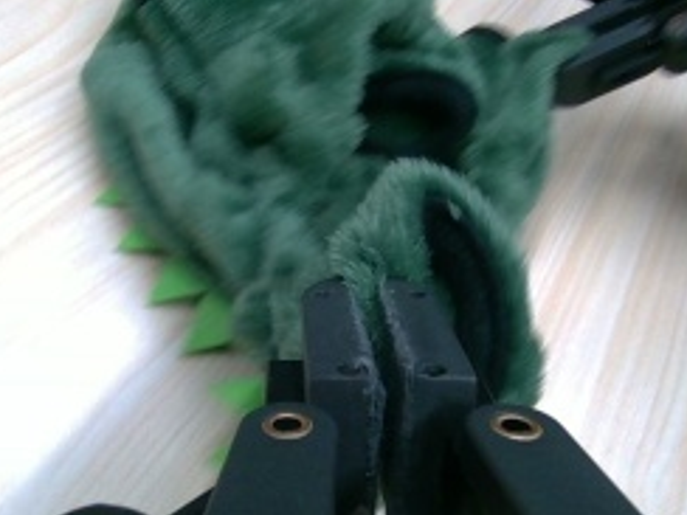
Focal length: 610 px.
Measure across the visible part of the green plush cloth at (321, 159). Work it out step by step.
True size ≈ 15.5 cm
Endpoints: (96, 132), (540, 187)
Apparent size = sqrt((540 - 96)^2 + (187 - 132)^2) = 447 px
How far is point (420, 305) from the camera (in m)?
0.10
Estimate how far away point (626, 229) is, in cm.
27.0
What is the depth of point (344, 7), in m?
0.18
